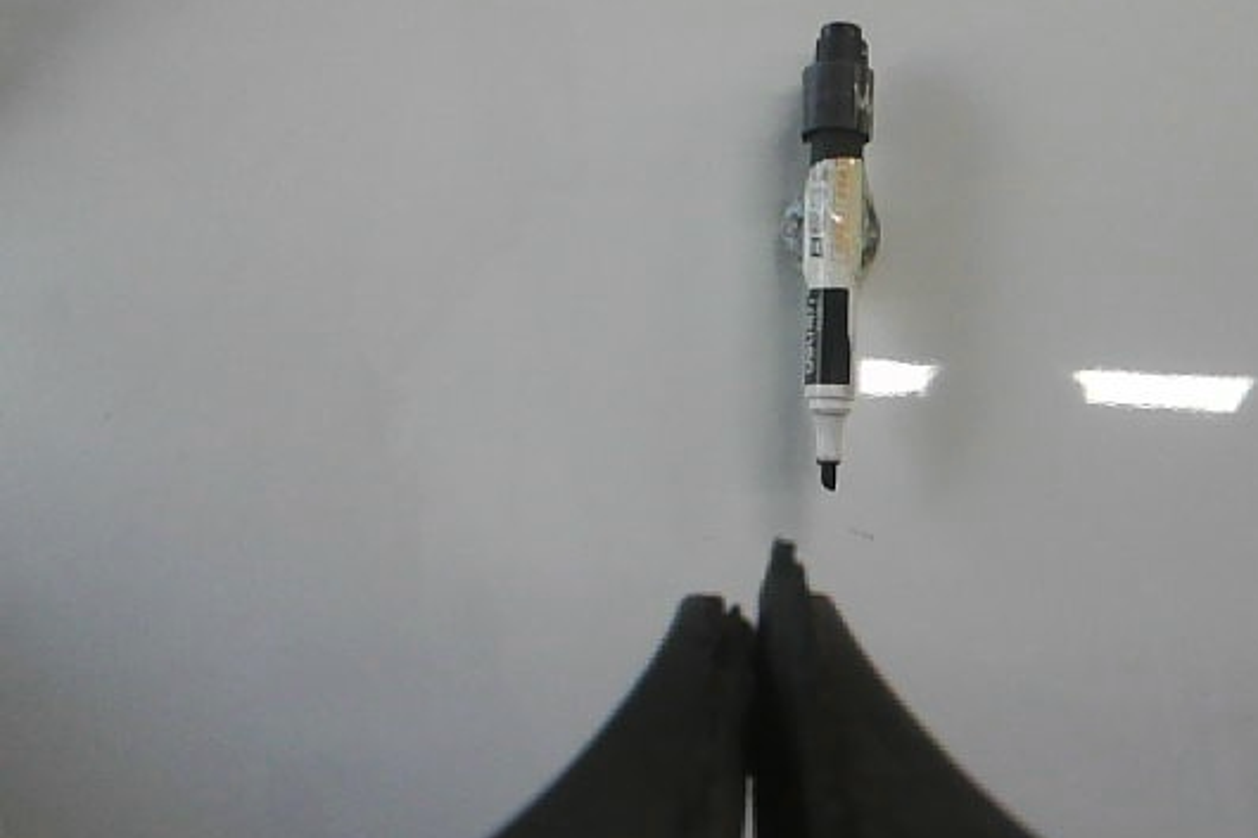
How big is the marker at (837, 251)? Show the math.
True span ≈ 13.9 cm
Opposite edges: (837, 22), (837, 483)
Span in pixels = 483 − 22 = 461 px
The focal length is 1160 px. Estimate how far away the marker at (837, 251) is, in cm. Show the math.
Distance from the camera = focal length × true span / span in pixels = 1160 × 13.9 / 461 = 35.0 cm
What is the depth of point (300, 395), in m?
0.36
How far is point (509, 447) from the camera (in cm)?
36.4
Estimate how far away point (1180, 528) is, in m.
0.36
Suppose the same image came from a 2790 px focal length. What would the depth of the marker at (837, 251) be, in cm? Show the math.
Distance from the camera = focal length × true span / span in pixels = 2790 × 13.9 / 461 = 84.1 cm
